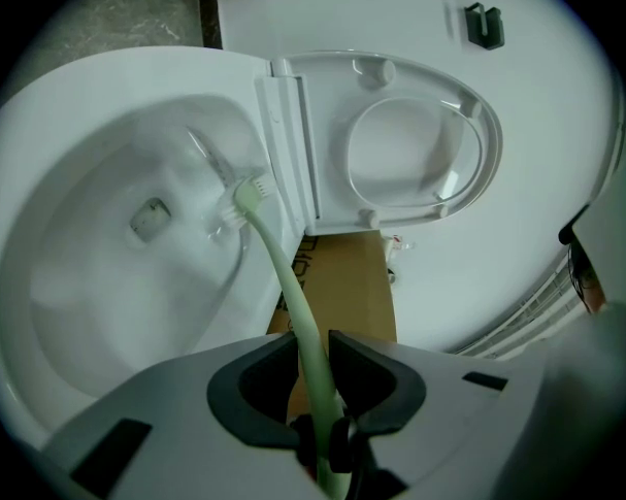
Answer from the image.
### Please give distance of point (456, 203) from point (332, 326). (in centimeters) Leave out the unit.
44.1

### Give the depth of point (388, 210) relative to the camera. (in centimeters) Leave out the unit.
36.1

### Out of point (251, 309) and point (456, 203), which is closer in?
point (251, 309)

### Under 100 cm from the camera, point (447, 265)? Write 1 for yes and 0 for no.
1

### Length of the straight line joining point (324, 130) and point (456, 268), in centimeters? Leave out the unit.
91.2

### i need the depth for point (324, 130)
(in centimeters) Leave out the unit.
25.1

